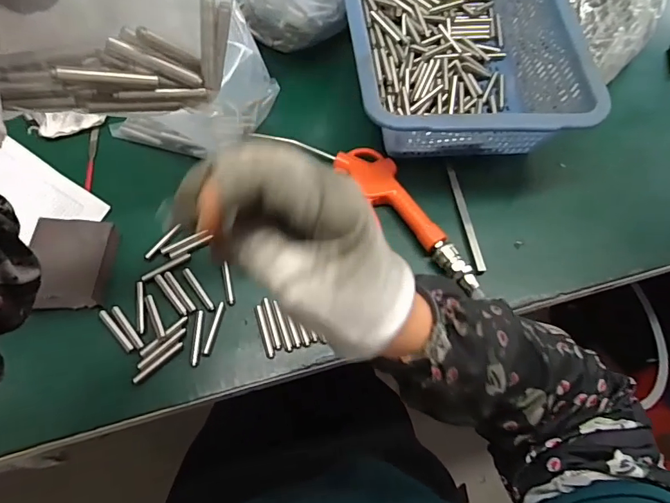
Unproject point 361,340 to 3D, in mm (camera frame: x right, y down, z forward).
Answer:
(12, 39, 201)

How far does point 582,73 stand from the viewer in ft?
1.463

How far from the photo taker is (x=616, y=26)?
54.4cm

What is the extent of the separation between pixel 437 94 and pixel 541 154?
0.138 metres

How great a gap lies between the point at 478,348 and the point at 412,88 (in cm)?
38.3

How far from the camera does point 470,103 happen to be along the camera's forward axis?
21.09 inches

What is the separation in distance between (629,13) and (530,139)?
22.2 centimetres

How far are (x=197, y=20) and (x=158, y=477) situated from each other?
0.666 metres

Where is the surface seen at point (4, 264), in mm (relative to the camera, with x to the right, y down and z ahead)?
(-154, 6, 215)

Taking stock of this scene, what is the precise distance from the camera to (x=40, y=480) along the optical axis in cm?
68.5

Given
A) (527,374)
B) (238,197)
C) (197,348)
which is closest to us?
(238,197)

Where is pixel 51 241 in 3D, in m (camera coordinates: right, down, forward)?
(-0.256, -0.009, 0.416)

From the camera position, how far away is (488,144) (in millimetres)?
475

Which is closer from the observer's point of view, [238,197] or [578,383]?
[238,197]

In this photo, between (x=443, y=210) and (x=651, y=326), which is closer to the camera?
(x=443, y=210)

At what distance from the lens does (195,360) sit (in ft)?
1.308

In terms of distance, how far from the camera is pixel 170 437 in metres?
0.704

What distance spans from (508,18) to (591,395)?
475 mm

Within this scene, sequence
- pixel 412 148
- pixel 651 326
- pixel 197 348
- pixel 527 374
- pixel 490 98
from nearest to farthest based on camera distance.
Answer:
pixel 527 374 < pixel 197 348 < pixel 412 148 < pixel 490 98 < pixel 651 326

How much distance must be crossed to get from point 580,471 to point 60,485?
2.374 ft

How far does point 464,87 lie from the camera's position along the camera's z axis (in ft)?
1.776

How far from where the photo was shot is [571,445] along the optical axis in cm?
26.2
